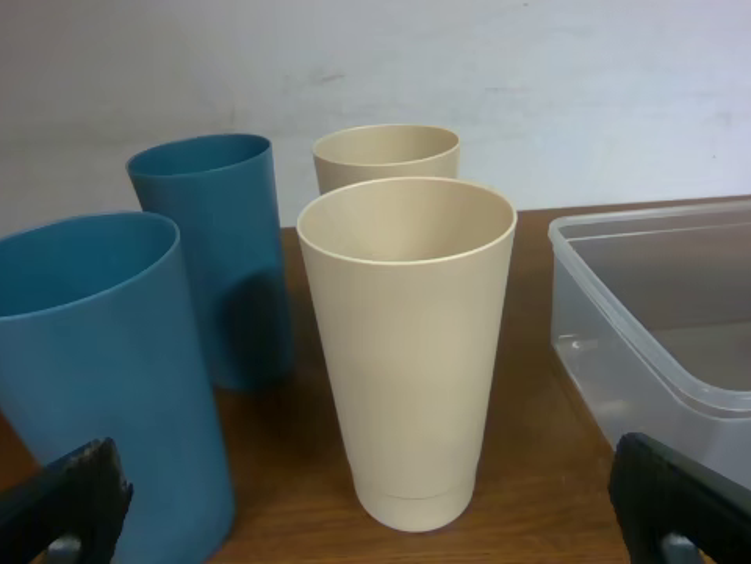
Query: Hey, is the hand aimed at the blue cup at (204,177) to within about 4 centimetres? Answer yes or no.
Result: no
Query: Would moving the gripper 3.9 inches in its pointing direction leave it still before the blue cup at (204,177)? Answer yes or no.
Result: yes
